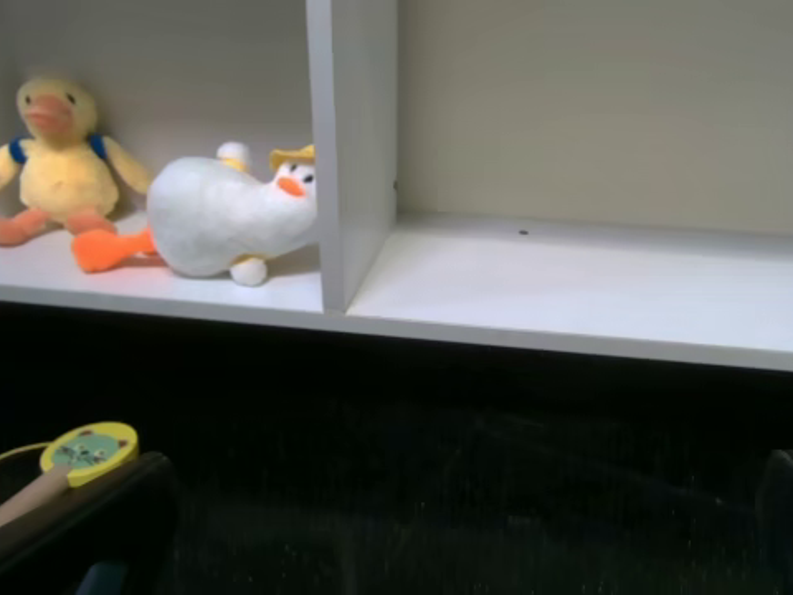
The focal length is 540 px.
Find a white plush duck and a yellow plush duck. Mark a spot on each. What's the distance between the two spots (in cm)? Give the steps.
White plush duck: pixel (230, 222), depth ≈ 32.8 cm
Yellow plush duck: pixel (68, 190), depth ≈ 40.8 cm
Offset across the image ≈ 15.8 cm
Depth offset = 40.8 − 32.8 = 8.0 cm
Distance = √(offset across the image² + depth offset²) = √(15.8² + 8.0²) = 17.7 cm
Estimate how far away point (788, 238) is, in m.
0.468
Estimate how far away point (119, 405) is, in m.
0.375
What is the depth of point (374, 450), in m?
0.345
